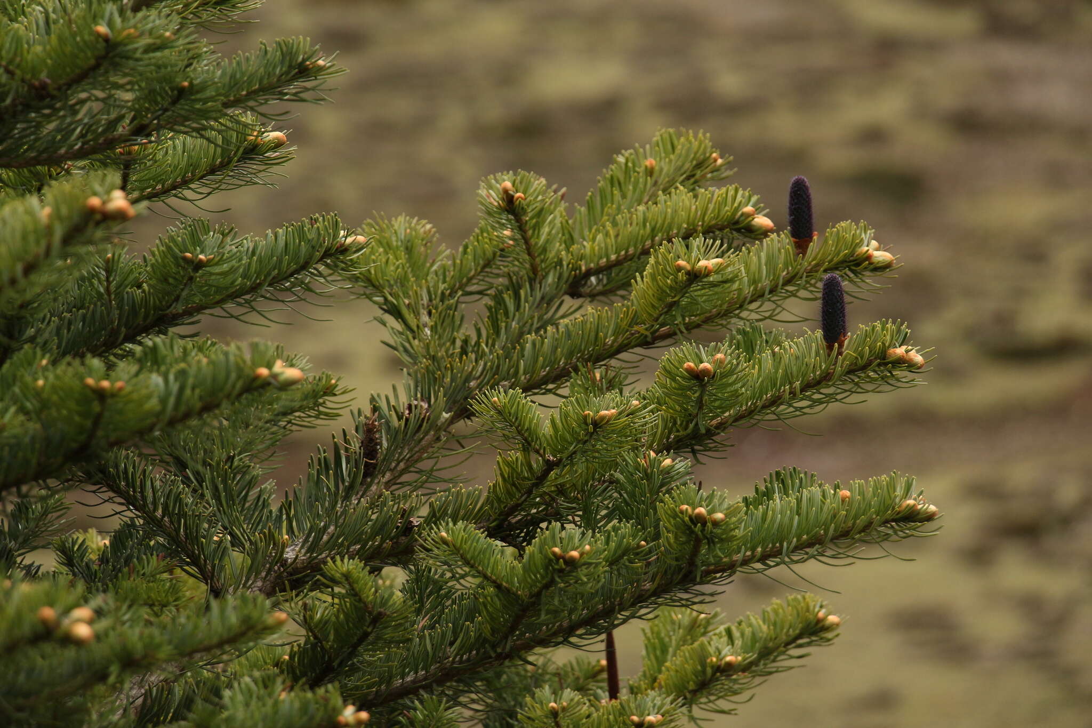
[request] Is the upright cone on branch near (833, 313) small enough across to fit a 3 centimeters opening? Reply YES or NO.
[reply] YES
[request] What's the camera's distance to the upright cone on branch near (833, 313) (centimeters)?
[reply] The depth is 99.7 centimeters.
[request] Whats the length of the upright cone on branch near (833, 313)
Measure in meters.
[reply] Approximately 0.055 meters.
